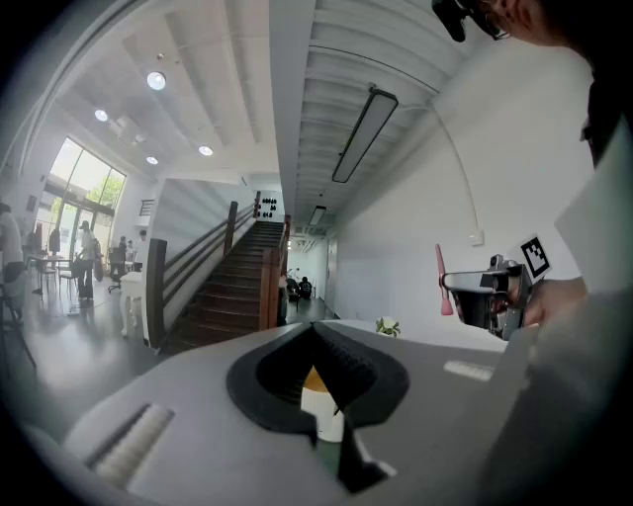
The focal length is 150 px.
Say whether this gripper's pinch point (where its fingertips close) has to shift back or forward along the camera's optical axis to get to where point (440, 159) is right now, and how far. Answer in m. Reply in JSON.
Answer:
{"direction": "forward", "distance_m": 0.776}

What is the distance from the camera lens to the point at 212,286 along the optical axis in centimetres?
218.8

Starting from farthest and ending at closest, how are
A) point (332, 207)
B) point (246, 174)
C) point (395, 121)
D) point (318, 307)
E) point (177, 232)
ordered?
point (246, 174) → point (318, 307) → point (332, 207) → point (177, 232) → point (395, 121)

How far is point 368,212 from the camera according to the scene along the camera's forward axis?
2.194 meters

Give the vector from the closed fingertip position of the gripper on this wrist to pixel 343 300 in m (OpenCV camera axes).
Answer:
(0.604, 0.988, 2.867)

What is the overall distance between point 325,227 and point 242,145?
451.8cm

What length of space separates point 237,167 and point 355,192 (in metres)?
5.215

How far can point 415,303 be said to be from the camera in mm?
1156

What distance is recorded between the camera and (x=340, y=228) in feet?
11.554

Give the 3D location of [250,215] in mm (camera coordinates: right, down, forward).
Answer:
(-2205, -1220, 4904)

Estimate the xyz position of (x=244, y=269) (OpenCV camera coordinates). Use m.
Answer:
(-1.364, 0.364, 2.777)

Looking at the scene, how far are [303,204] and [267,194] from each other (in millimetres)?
4954

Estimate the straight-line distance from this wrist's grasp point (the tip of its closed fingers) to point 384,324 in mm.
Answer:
725

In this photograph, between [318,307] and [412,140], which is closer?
[412,140]

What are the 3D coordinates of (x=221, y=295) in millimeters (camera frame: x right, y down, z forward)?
(-1466, 714, 2084)

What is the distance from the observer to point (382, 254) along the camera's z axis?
1.785 meters

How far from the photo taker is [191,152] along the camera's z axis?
443.7 cm

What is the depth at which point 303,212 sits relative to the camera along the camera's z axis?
3.935m

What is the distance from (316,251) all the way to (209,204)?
13.772ft

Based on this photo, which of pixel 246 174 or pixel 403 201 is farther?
pixel 246 174

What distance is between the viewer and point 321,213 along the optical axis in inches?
120.05

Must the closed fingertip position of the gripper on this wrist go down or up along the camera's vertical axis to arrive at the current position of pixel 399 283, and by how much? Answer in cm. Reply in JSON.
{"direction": "down", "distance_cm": 28.6}

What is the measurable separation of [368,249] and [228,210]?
3.215 meters

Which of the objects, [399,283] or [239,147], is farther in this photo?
[239,147]

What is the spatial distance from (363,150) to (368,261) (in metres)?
1.460

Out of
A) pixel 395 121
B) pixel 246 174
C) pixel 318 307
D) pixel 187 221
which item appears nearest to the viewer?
pixel 395 121

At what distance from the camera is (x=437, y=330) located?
0.863m
